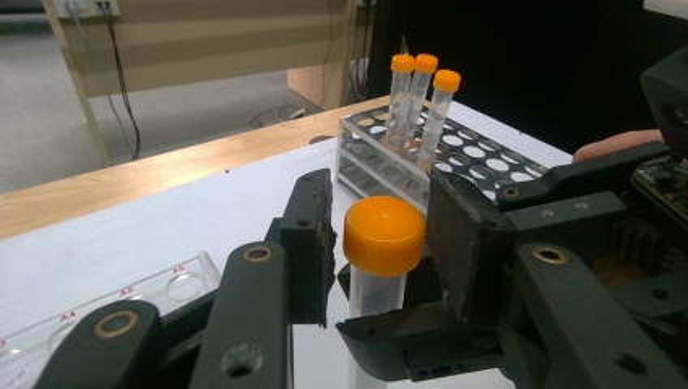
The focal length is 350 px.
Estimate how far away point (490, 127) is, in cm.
52.2
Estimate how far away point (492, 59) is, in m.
1.16
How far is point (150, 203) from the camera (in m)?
0.33
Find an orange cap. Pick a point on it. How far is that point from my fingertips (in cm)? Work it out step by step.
Where the fingertips would meet: pixel (374, 200), depth ≈ 11.2 cm
Orange cap: pixel (385, 235), depth ≈ 8.9 cm
Forward = object depth - fingertip depth = 8.9 - 11.2 = -2.3 cm
Right of the fingertips ≈ 0.1 cm
Down from the fingertips ≈ 0.9 cm
Distance = sqrt(forward^2 + right^2 + down^2) = sqrt((-2.3)^2 + 0.1^2 + 0.9^2) = 2.5 cm
